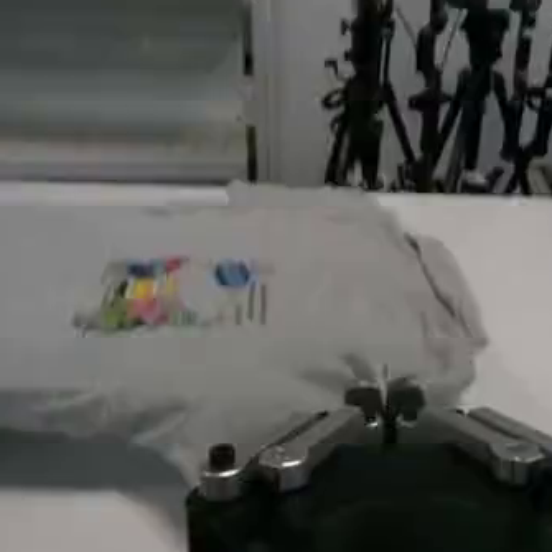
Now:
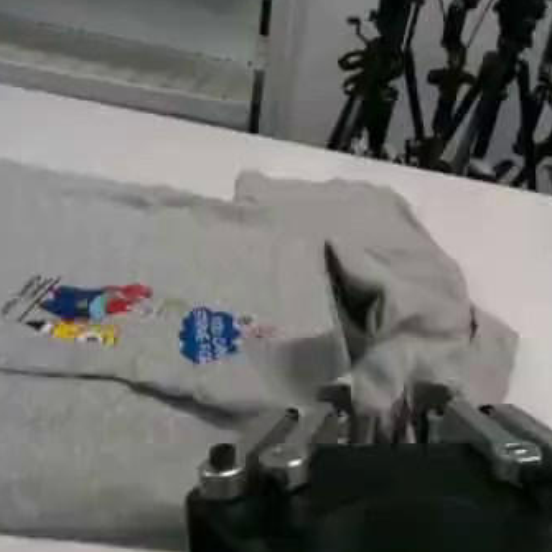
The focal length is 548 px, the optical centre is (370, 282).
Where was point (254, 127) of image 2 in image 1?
[252, 179]
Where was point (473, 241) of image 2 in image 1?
[478, 256]
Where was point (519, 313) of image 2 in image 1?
[532, 318]
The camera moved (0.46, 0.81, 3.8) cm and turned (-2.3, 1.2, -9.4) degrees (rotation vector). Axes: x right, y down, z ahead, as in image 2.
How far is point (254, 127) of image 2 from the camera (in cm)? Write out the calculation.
Match in image 1: (252, 179)
Lens distortion: small
Without the rotation = (252, 179) rotated by (2.3, -1.2, 9.4) degrees = (259, 136)
Shift in y = 136 − 127 = 9 px, too small to triangulate
Estimated depth ≈ 95.7 cm
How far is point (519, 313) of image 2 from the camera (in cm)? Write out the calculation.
Match in image 1: (532, 318)
Lens distortion: small
Without the rotation = (532, 318) rotated by (2.3, -1.2, 9.4) degrees = (513, 321)
Shift in y = 321 − 313 = 8 px, too small to triangulate
Estimated depth ≈ 44.0 cm
